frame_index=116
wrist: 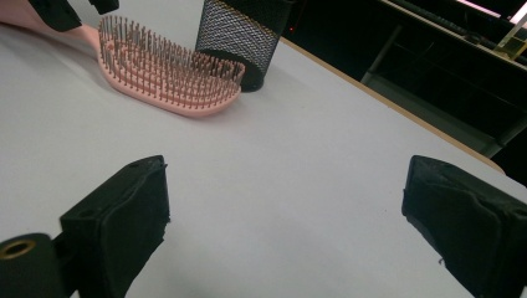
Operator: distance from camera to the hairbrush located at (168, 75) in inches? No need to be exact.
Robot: 9 inches
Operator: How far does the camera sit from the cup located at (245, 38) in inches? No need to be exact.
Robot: 10 inches
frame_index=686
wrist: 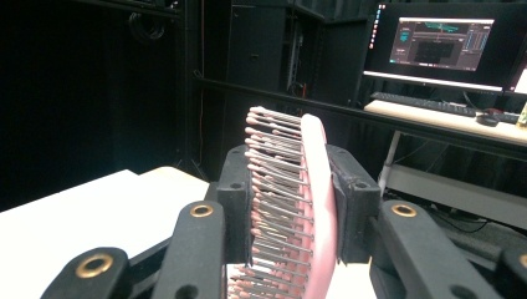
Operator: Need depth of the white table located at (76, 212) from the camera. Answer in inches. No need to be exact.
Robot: 16 inches
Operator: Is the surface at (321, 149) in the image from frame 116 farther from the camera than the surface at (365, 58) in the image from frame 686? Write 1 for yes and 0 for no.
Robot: 0
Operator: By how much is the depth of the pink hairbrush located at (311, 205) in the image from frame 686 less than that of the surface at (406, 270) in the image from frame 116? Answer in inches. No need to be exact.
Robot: 4 inches
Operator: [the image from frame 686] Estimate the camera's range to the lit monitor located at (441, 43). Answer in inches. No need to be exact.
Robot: 48 inches
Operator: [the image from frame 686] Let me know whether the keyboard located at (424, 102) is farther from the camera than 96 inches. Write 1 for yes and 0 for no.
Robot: 0
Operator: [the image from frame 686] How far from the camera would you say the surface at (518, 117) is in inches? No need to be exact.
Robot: 43 inches
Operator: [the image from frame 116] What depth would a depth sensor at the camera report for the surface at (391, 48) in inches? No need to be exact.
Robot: 59 inches
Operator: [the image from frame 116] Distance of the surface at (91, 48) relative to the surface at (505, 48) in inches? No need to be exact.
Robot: 55 inches
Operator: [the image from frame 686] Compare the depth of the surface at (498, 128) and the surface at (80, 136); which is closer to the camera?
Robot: The surface at (498, 128)
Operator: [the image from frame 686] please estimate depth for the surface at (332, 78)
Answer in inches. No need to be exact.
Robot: 64 inches
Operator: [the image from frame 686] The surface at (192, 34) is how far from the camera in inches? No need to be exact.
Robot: 50 inches
